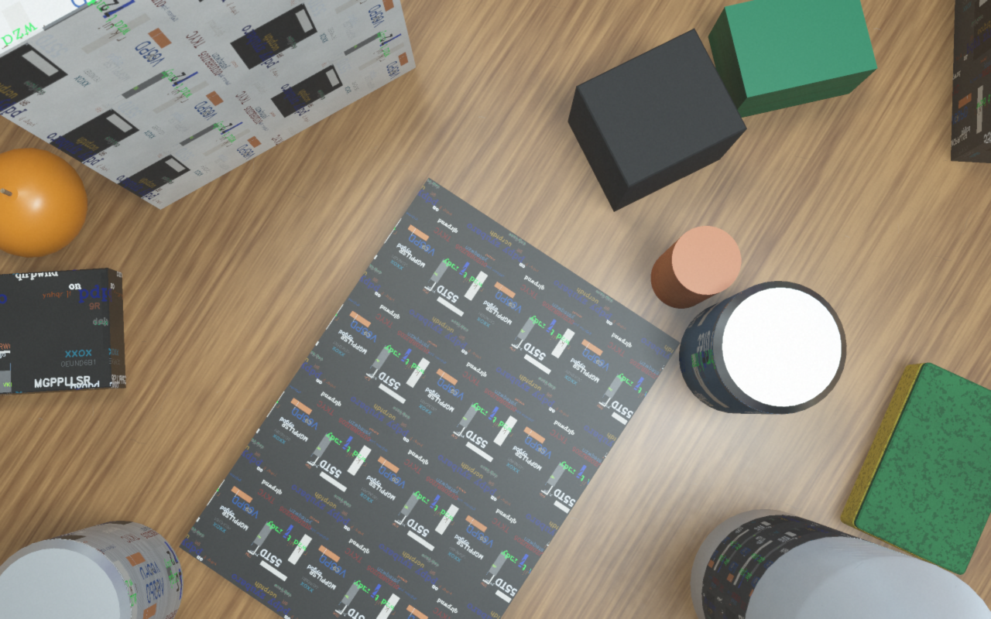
How far into the scene is the sponge at (928, 470), counting from the camera? Measure in cm.

67.9 centimetres.

what is distance of the block at (790, 52) to the camera
Measure in cm.

67.8 centimetres from the camera.

So is the cylinder at (696, 267) further from the camera than 120 centimetres, would you say? (Y/N)

N.

So how far is the block at (790, 52) from the cylinder at (696, 267)? Measure in cm.

Estimated: 14.2 centimetres.

What's the distance to the box at (654, 119) from the camera position? Measure in cm.

I'd say 64.7 centimetres.

Tell me the distance from the camera to the spot at (169, 469). Measure in cm.

71.4 centimetres or so.

Camera-to-spot at (588, 522) range? Measure in cm.

It's about 71.1 centimetres away.

